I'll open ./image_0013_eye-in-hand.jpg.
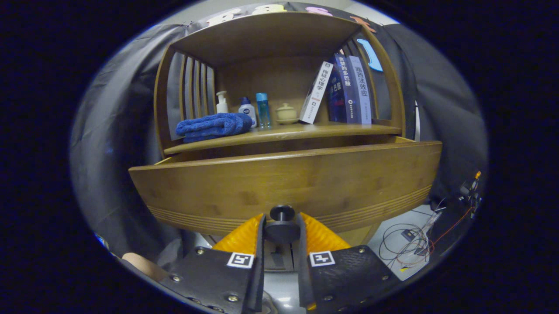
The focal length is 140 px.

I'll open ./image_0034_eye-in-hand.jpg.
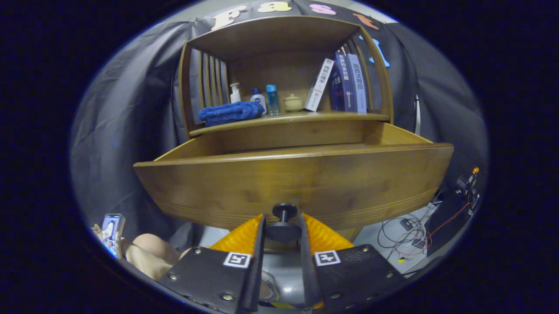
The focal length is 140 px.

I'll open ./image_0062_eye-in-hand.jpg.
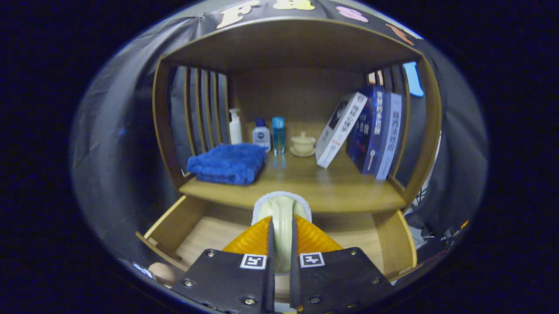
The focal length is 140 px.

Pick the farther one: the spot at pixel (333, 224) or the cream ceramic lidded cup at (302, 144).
the cream ceramic lidded cup at (302, 144)
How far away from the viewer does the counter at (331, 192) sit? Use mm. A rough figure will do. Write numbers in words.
two hundred eighty-six millimetres
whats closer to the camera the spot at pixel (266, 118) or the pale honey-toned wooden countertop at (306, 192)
the pale honey-toned wooden countertop at (306, 192)
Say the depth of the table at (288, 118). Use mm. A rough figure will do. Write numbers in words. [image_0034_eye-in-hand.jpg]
three hundred millimetres
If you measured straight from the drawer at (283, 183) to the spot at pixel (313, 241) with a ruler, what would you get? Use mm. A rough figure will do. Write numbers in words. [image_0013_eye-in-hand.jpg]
seventy-six millimetres
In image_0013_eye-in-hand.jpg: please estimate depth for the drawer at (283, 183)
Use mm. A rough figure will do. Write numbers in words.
one hundred forty-nine millimetres
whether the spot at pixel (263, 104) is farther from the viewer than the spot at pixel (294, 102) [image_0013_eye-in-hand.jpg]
no
